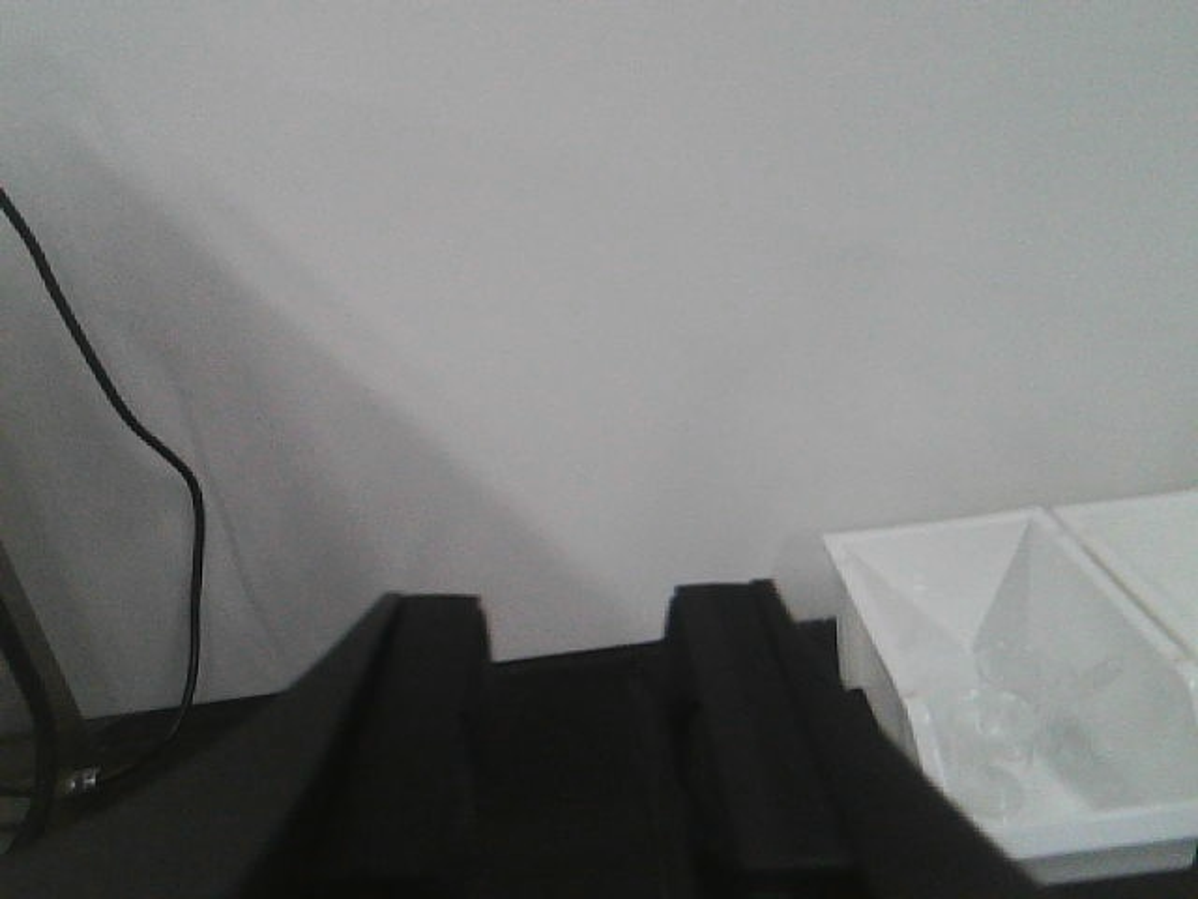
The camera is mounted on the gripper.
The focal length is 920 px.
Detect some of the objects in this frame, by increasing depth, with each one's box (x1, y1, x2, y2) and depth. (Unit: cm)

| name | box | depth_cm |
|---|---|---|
| white plastic bin | [825, 509, 1198, 882] | 53.1 |
| clear plastic object | [943, 685, 1037, 818] | 58.7 |

